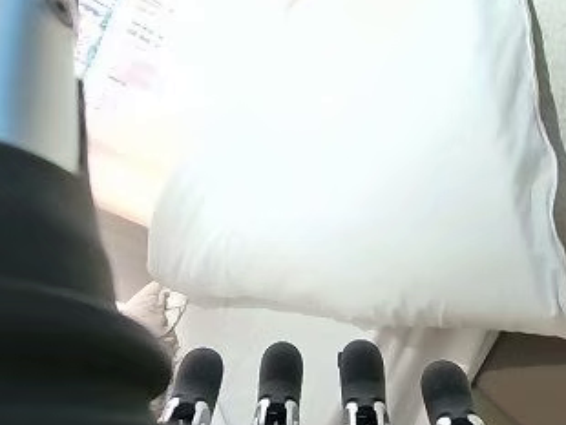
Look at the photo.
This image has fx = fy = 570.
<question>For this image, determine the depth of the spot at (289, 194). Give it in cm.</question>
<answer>99.0 cm.</answer>
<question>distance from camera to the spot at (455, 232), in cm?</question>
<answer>63.2 cm.</answer>
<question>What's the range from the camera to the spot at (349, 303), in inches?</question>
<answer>29.1 in.</answer>
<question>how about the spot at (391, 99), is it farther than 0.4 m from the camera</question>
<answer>Yes.</answer>
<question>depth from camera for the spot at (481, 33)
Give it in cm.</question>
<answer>69.6 cm.</answer>
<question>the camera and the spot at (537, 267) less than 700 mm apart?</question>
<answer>Yes.</answer>
